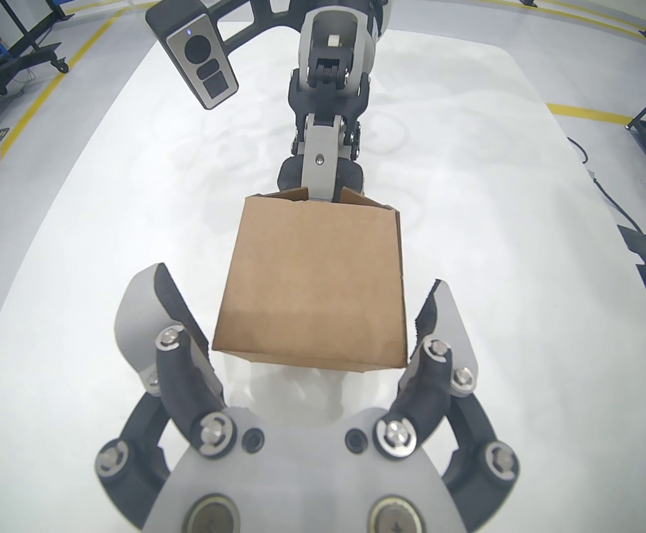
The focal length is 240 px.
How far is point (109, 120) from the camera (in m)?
0.276
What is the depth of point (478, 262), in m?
0.208
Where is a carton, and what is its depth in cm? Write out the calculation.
Position in the image: (315, 287)
Edge pixels: (229, 269), (402, 284)
Span in pixels = sqrt((402 - 229)**2 + (284 - 269)**2) = 174 px
Actual span ~ 7.6 cm
Distance from the camera = focal length * actual span / span in pixels = 240 * 7.6 / 174 = 10.5 cm
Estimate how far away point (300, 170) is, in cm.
16.4
